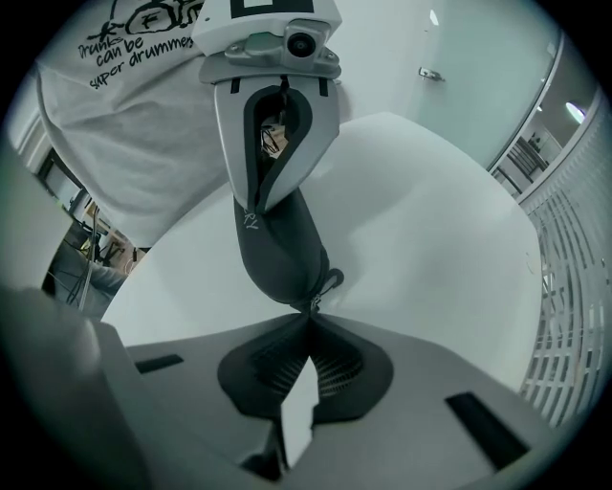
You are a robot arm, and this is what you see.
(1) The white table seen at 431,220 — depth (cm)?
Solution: The depth is 15.8 cm.
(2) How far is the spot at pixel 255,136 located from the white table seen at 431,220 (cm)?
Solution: The distance is about 22.0 cm.
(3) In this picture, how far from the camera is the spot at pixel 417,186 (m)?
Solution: The camera is 0.185 m from the spot at pixel 417,186.
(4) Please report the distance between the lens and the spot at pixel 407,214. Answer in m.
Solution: Approximately 0.165 m.
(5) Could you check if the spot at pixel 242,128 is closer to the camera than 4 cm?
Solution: No
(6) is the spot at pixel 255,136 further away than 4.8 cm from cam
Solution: Yes
